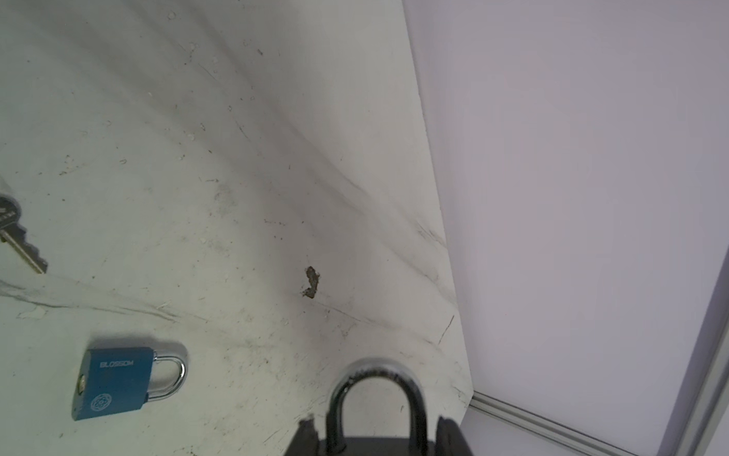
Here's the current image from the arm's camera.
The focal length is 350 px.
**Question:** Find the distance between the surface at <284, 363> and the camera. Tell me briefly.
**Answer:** 34.0 centimetres from the camera.

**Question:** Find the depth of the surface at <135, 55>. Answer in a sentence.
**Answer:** I'd say 22.4 centimetres.

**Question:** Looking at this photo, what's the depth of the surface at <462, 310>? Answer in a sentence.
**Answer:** The surface at <462, 310> sits about 71.3 centimetres away.

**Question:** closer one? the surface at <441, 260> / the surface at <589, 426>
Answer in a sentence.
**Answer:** I'd say the surface at <441, 260>.

